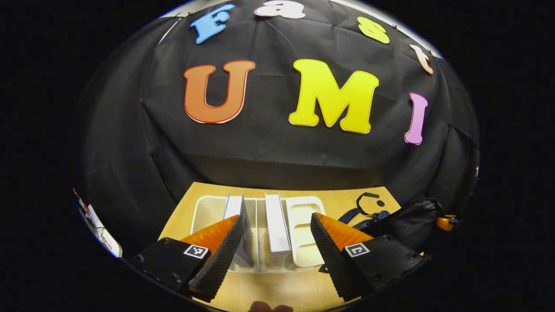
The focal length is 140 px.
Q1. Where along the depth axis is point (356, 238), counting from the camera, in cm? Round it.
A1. 8 centimetres

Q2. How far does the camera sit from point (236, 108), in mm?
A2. 429 millimetres

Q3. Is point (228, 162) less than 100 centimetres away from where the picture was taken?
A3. yep

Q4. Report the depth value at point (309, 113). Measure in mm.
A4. 434 millimetres

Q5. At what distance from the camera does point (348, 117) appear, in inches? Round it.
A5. 17 inches

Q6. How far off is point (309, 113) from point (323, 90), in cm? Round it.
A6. 10 centimetres

